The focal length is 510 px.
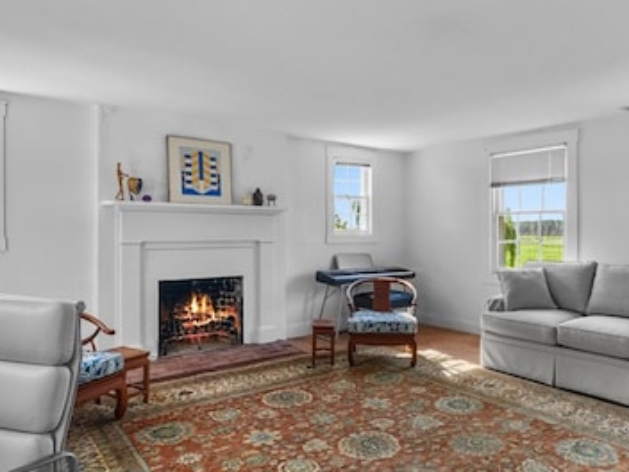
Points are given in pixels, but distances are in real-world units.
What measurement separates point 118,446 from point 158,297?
7.17ft

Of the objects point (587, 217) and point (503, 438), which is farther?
point (587, 217)

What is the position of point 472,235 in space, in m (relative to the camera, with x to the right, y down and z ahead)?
(1.97, -0.01, 6.15)

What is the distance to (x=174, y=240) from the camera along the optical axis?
5249 millimetres

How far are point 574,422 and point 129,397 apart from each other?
3188 millimetres

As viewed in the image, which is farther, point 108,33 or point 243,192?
point 243,192

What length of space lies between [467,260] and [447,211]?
687 mm

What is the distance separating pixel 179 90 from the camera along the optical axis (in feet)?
14.0

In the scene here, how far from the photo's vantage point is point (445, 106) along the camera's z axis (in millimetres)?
4528

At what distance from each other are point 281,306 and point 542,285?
286cm

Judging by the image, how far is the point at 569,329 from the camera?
13.0ft

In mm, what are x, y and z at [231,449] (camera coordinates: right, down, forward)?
(-473, 1249, 3057)

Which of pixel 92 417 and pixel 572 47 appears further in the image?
pixel 92 417

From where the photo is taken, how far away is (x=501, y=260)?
5905 mm

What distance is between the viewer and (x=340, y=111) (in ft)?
15.8

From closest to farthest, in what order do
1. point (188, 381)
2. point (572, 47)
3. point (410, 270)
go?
point (572, 47) → point (188, 381) → point (410, 270)

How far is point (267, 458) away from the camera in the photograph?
9.60 feet

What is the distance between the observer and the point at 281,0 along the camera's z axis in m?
2.56

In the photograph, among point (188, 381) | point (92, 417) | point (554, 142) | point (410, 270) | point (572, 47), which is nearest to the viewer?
point (572, 47)

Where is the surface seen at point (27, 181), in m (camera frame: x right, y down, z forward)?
(-2.42, -0.47, 4.57)

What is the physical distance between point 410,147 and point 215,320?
3.32 metres

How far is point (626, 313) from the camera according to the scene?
4220 millimetres

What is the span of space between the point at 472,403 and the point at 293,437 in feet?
4.52
